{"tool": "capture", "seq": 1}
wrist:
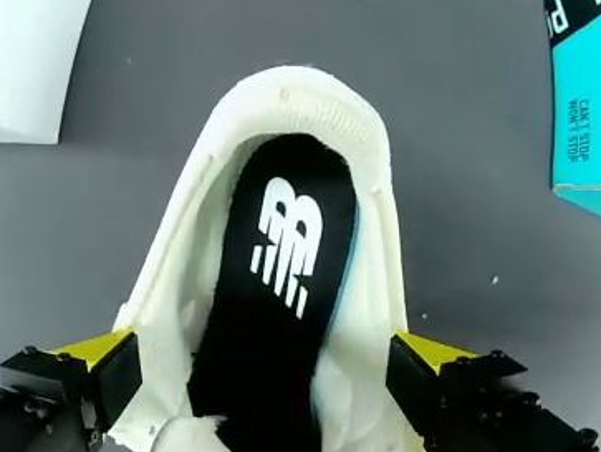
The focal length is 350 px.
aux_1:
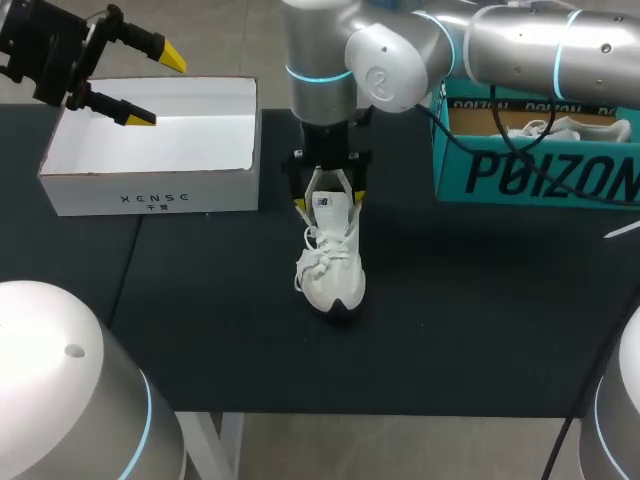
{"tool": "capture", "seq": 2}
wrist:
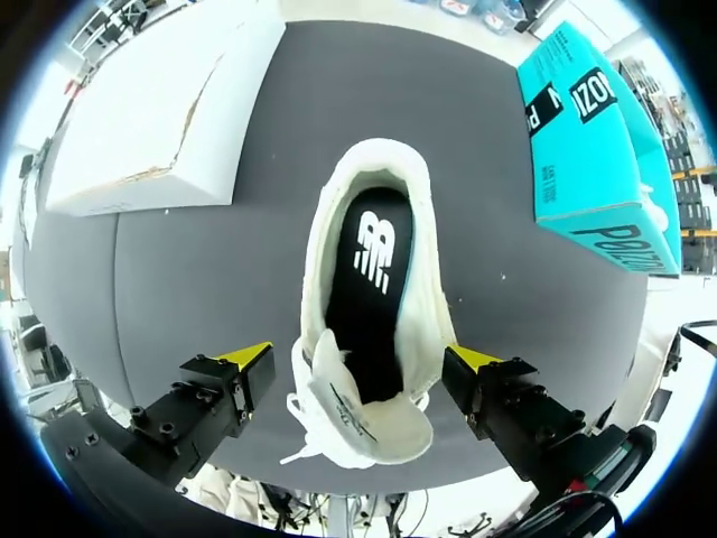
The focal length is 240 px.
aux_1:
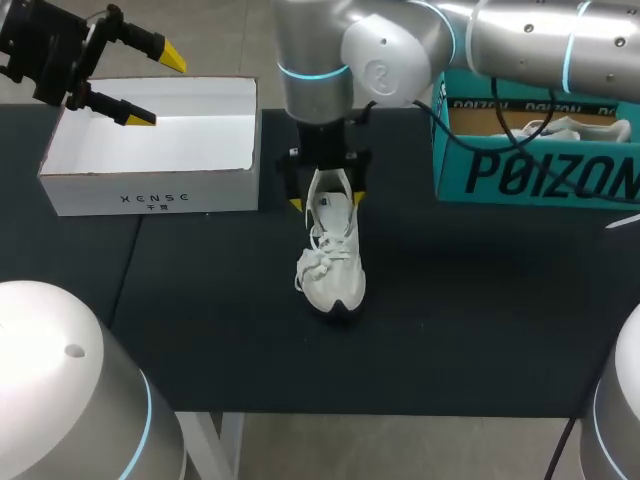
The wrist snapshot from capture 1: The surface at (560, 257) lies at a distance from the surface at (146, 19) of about 34.7 centimeters.
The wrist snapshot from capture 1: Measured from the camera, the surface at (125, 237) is 18.3 centimeters away.
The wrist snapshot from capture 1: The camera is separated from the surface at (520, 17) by 21.0 centimeters.
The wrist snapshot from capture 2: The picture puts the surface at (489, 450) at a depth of 24.1 centimeters.
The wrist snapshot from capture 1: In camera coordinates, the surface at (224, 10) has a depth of 18.0 centimeters.
